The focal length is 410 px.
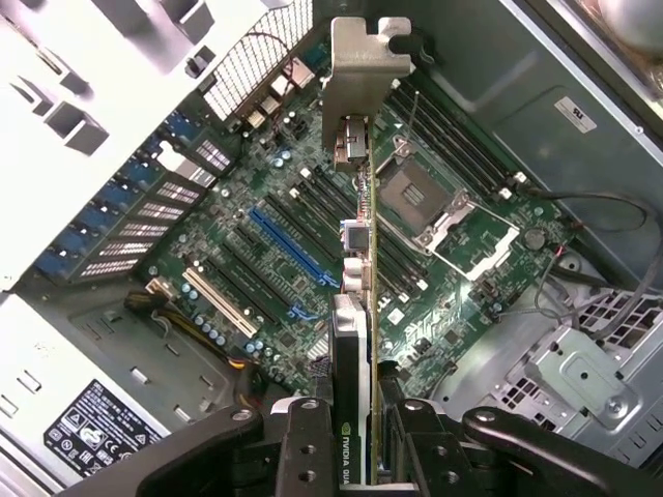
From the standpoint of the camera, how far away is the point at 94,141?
0.38 m

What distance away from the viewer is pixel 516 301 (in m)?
0.40

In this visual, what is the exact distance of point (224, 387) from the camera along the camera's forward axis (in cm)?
34.5

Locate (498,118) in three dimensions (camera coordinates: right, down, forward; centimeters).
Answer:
(14.8, -11.9, 35.7)

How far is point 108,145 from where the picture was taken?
233 millimetres

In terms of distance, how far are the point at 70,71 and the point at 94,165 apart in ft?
0.67

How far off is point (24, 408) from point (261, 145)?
0.27 meters

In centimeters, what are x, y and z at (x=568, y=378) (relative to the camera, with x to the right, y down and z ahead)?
(18.7, 9.8, 31.7)

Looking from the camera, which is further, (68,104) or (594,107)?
(68,104)

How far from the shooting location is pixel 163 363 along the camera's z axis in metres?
0.30

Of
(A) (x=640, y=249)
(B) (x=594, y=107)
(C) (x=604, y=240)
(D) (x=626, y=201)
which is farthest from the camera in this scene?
(C) (x=604, y=240)

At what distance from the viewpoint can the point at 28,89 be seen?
367 mm

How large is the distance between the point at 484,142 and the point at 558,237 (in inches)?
4.67

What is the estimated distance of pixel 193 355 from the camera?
1.149ft

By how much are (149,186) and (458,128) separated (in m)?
0.28

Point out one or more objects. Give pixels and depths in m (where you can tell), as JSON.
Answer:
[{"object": "green motherboard", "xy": [311, 237], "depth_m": 0.379}, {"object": "gpu", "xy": [357, 311]}]

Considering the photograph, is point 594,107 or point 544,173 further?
point 544,173

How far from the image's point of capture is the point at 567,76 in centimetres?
25.1
